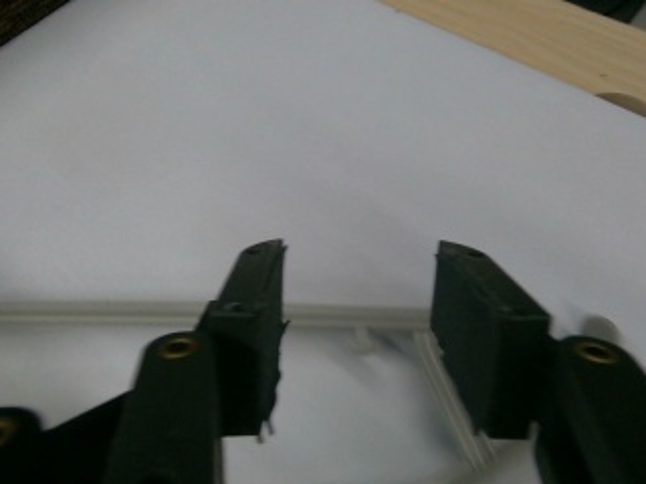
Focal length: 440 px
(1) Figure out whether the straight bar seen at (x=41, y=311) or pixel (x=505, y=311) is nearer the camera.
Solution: pixel (x=505, y=311)
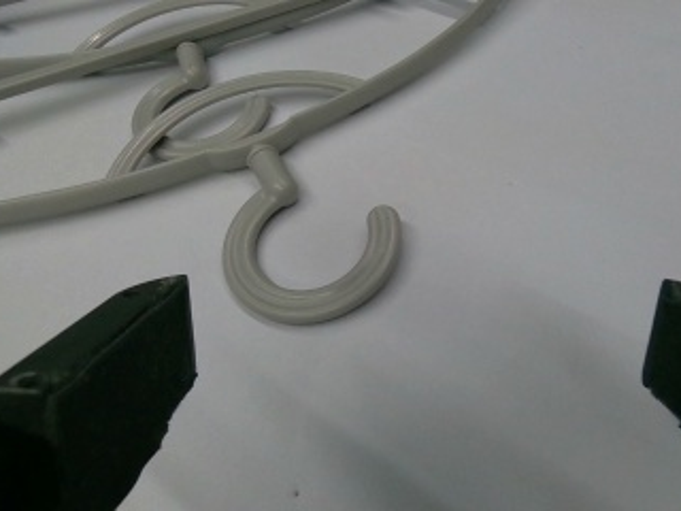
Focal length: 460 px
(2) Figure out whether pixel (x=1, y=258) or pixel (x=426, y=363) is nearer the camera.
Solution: pixel (x=426, y=363)
